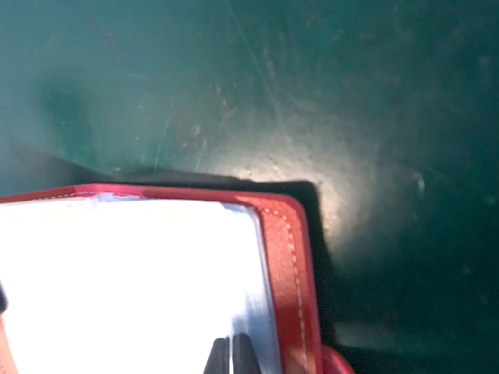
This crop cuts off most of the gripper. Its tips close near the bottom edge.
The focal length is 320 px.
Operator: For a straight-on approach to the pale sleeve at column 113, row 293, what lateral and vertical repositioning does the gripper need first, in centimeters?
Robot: left: 4.6 cm and up: 0.0 cm
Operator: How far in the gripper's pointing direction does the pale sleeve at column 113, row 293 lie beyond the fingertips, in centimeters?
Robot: 2.6 cm
